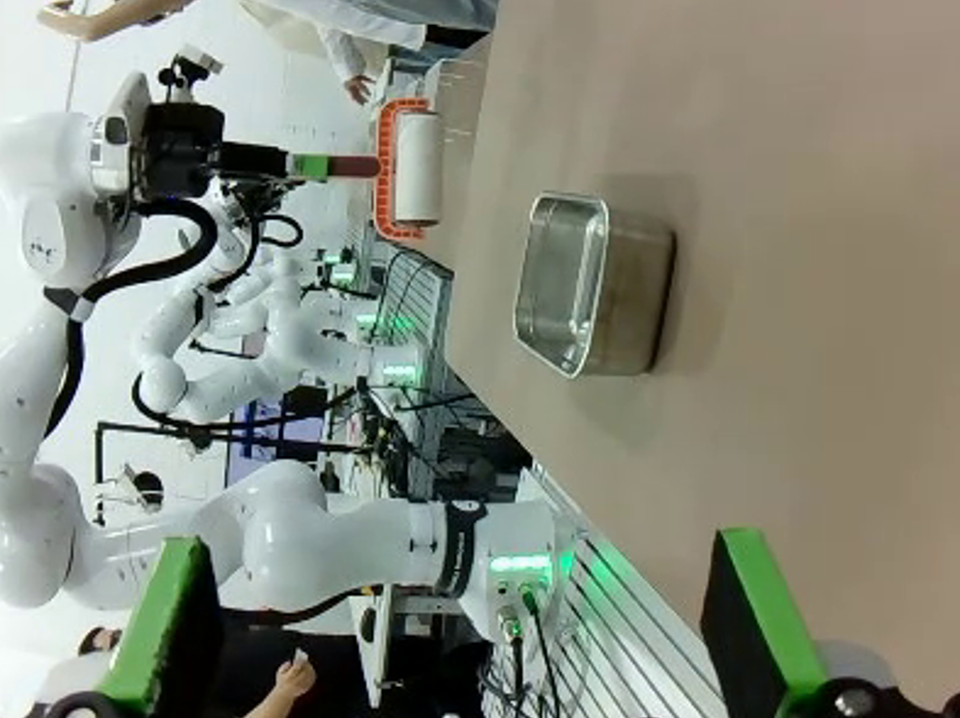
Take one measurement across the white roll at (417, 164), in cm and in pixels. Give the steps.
True size: about 10.5 cm
Opposite edges: (417, 113), (417, 223)
Size in pixels = 223 - 113 = 110 px
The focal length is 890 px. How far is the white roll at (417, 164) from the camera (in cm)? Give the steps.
Depth = focal length * true size / size in pixels = 890 * 10.5 / 110 = 85.0 cm
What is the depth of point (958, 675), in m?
0.298
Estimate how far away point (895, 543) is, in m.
0.353
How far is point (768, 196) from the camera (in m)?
0.495
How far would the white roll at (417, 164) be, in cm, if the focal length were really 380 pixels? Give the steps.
Depth = focal length * true size / size in pixels = 380 * 10.5 / 110 = 36.3 cm
